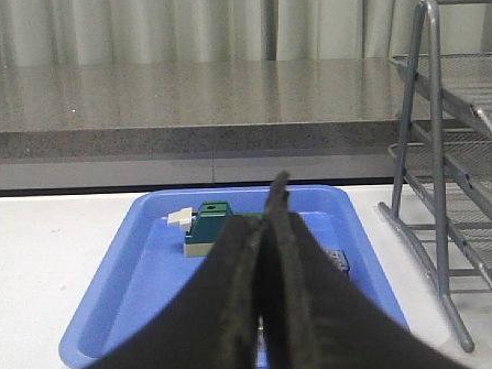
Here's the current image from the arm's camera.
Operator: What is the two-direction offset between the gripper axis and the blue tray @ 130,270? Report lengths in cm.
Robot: left: 12.3 centimeters and down: 24.4 centimeters
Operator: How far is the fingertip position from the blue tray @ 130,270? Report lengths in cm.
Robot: 44.6 centimeters
